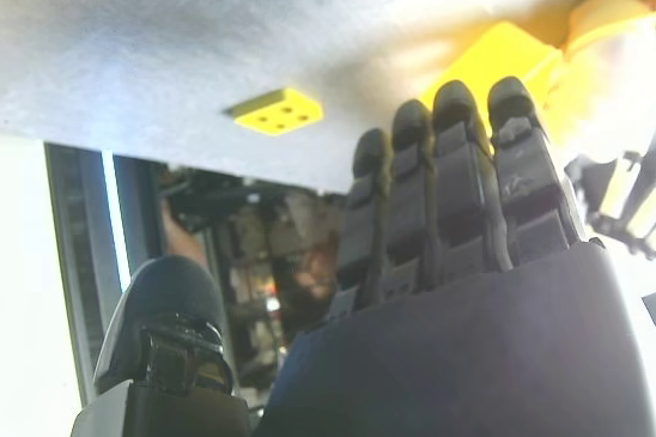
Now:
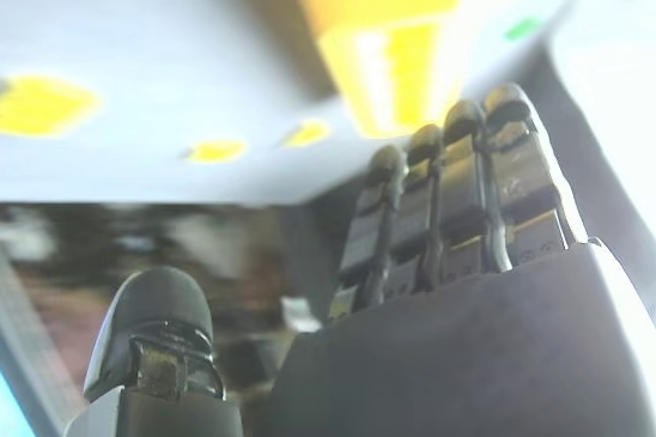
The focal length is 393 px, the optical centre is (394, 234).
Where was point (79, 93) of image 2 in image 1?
[319, 102]
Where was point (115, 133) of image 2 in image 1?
[323, 133]
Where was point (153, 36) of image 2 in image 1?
[403, 70]
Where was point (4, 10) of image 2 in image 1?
[311, 37]
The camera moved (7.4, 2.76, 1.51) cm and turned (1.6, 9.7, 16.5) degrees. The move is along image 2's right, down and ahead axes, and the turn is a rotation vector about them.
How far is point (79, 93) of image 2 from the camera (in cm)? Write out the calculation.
Same point in image 1: (319, 102)
Lens distortion: small
Corrected for the turn = (319, 102) rotated by (-1.6, -9.7, -16.5) degrees = (214, 145)
Disparity in x = 214 - 79 = 135 px
Pixels from centre = 214 - 394 = -180 px
Depth = (focal length * move right - pixels from centre * move ahead) / disparity = (393 * 7.4 - (-180) * 1.51) / 135 = (2908.2 - (-271.8)) / 135 = 3180 / 135 = 23.6 cm
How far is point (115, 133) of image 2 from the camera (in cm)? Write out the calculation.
Same point in image 1: (323, 133)
Lens distortion: small
Corrected for the turn = (323, 133) rotated by (-1.6, -9.7, -16.5) degrees = (227, 175)
Disparity in x = 227 - 115 = 112 px
Pixels from centre = 227 - 394 = -167 px
Depth = (focal length * move right - pixels from centre * move ahead) / disparity = (393 * 7.4 - (-167) * 1.51) / 112 = (2908.2 - (-252.17)) / 112 = 3160.37 / 112 = 28.2 cm
